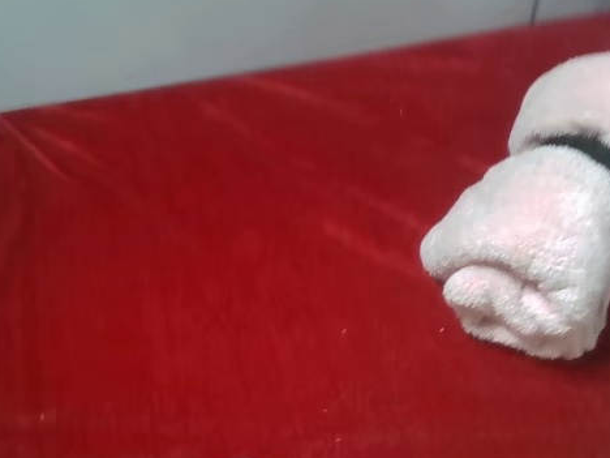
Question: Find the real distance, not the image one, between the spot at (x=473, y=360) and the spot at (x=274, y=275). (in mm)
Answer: 118 millimeters

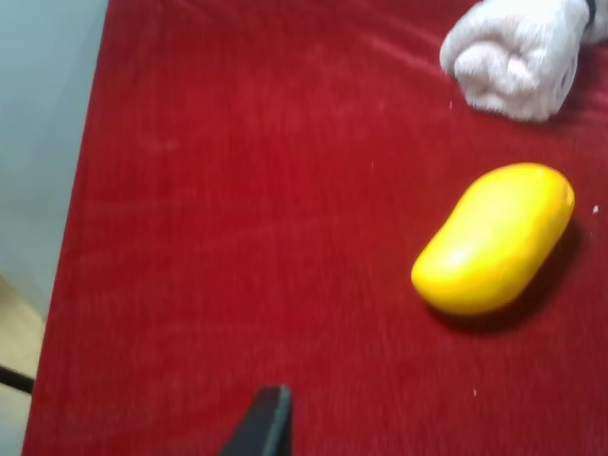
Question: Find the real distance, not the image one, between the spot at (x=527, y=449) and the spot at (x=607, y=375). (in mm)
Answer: 62 millimeters

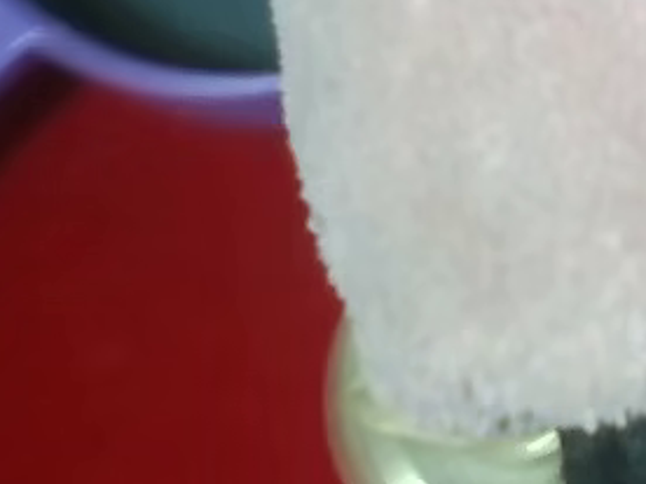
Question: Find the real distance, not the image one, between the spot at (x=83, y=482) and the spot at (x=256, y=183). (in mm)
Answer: 67 millimeters

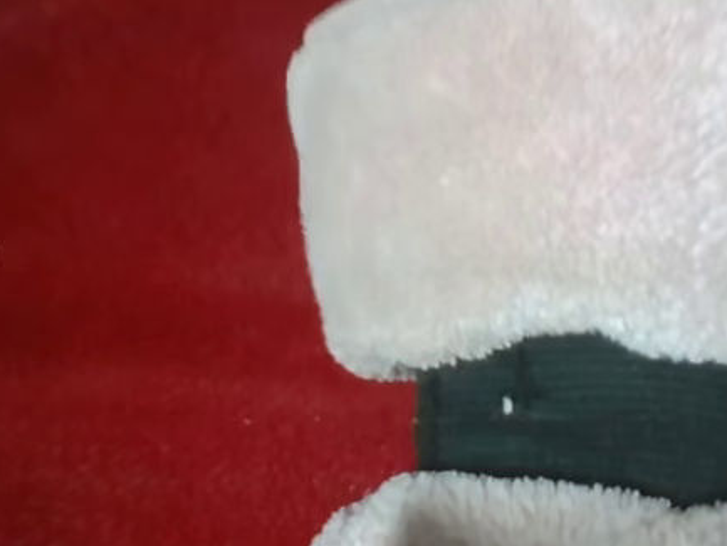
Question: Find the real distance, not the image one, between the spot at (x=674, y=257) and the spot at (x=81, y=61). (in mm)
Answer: 155 millimeters

